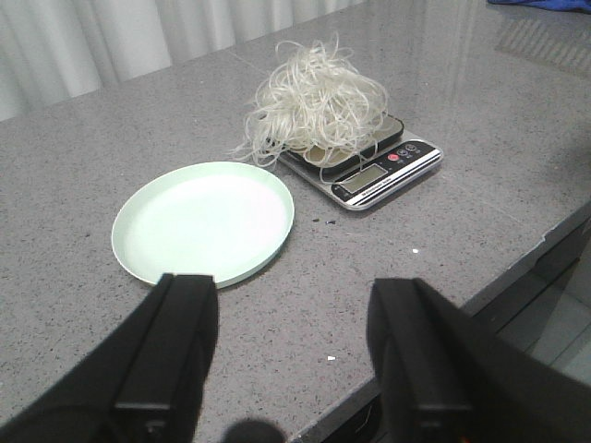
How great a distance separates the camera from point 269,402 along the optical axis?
333 millimetres

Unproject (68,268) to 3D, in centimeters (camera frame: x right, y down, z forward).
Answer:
(-22.3, 6.6, 44.7)

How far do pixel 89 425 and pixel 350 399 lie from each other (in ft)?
0.99

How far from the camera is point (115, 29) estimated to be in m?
0.74

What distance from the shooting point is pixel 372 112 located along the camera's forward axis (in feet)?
1.65

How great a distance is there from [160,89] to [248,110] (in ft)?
0.57

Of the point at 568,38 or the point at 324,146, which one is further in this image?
the point at 568,38

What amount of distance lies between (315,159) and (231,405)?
0.867ft

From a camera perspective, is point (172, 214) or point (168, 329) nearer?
point (168, 329)

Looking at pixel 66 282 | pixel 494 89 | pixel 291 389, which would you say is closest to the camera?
pixel 291 389

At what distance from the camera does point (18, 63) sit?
699 millimetres

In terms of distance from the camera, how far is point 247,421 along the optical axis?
32.4cm

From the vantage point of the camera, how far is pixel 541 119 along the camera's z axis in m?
0.59

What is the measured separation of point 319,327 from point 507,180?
278mm

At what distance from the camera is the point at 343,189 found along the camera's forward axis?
0.47 m

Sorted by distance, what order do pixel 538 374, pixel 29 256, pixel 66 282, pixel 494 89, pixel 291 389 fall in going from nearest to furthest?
pixel 538 374 < pixel 291 389 < pixel 66 282 < pixel 29 256 < pixel 494 89

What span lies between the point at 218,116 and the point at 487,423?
618 millimetres

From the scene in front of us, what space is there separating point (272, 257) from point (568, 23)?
74.3 cm

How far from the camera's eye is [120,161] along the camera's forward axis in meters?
0.58

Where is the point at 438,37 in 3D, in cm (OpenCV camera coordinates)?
(25.3, -29.2, 81.2)

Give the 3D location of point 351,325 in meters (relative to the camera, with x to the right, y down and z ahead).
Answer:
(0.046, 0.103, 0.377)

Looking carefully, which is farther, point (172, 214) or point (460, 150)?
point (460, 150)

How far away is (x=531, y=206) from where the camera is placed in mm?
469
